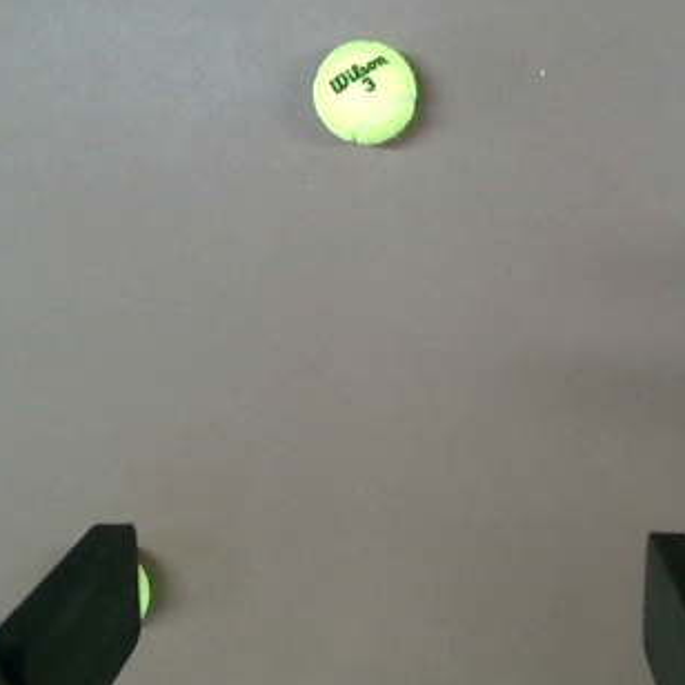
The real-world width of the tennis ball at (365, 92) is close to 7.0 cm.
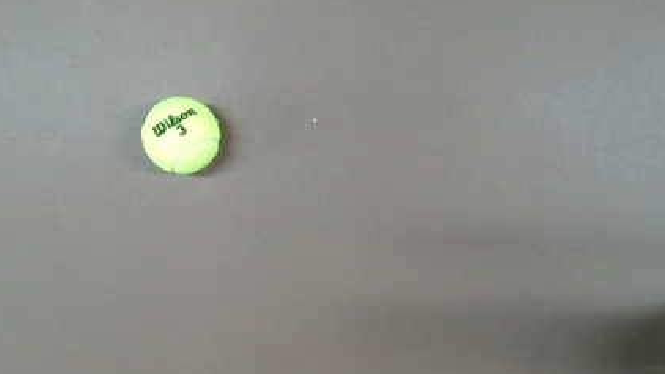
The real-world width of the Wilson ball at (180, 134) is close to 6.9 cm.
